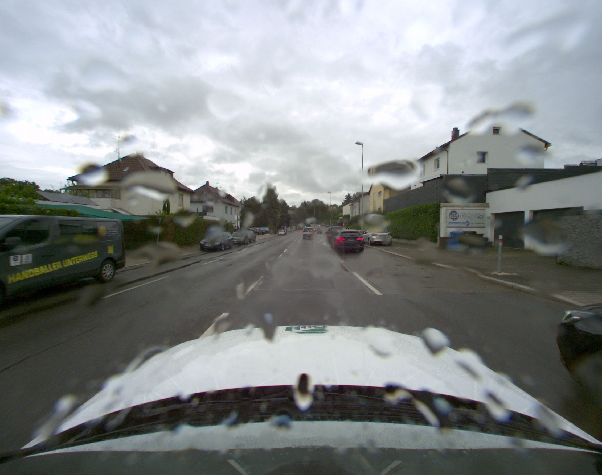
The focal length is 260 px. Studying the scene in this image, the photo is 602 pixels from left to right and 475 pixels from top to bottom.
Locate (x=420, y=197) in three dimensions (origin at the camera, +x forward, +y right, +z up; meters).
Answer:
(20.58, 9.66, 3.21)

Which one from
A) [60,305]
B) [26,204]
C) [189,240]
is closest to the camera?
[60,305]

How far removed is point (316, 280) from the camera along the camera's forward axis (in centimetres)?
774

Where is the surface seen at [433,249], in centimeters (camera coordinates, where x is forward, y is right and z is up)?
(1649, 848, -74)

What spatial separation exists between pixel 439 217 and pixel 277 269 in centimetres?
1269

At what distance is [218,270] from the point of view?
10.2m

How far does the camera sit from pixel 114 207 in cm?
2607

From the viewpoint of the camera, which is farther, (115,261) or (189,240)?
(189,240)

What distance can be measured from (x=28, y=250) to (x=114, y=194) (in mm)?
25103

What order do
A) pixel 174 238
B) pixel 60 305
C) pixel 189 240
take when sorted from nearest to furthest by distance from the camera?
pixel 60 305
pixel 174 238
pixel 189 240

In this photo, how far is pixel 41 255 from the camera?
5851 millimetres

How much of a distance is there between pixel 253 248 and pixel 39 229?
16.9 meters

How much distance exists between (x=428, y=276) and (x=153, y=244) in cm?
1815

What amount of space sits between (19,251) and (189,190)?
3163 cm

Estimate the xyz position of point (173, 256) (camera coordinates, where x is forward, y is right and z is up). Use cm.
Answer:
(1597, -780, -114)

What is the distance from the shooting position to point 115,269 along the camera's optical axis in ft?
26.7

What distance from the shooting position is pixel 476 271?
8.09m

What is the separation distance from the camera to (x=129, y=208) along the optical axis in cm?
2695

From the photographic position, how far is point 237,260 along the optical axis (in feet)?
43.9

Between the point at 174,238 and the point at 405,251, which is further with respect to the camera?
the point at 174,238

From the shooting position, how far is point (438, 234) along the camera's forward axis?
17274 mm

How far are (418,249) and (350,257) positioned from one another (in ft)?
20.6
